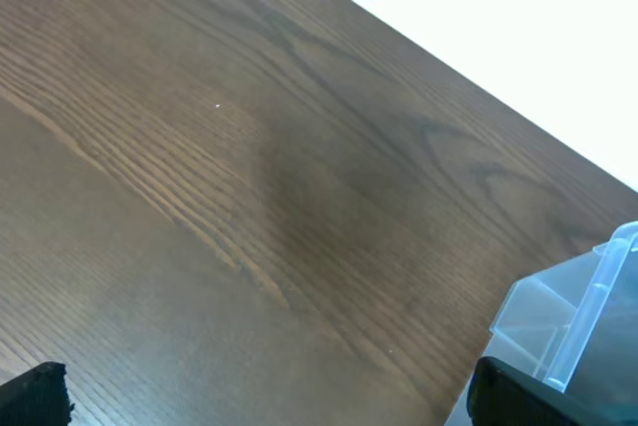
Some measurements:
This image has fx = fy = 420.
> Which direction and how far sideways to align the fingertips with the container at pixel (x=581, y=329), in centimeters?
21.9 cm to the right.
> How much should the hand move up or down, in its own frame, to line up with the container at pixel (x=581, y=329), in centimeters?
11.0 cm down.
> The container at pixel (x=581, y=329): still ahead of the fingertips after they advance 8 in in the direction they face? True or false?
False.
